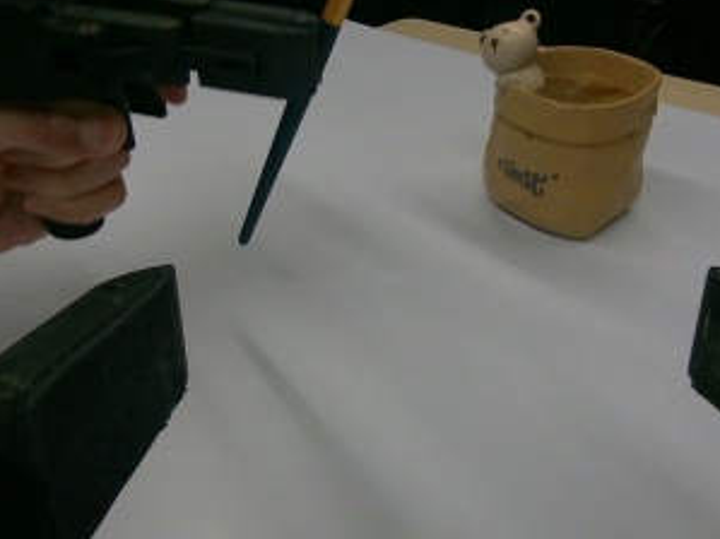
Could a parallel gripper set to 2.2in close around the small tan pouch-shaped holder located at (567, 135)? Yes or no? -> no
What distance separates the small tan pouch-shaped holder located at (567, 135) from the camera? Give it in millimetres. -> roughly 240mm
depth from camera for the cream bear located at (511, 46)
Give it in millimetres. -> roughly 245mm
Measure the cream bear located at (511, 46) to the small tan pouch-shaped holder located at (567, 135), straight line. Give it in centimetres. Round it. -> roughly 5cm
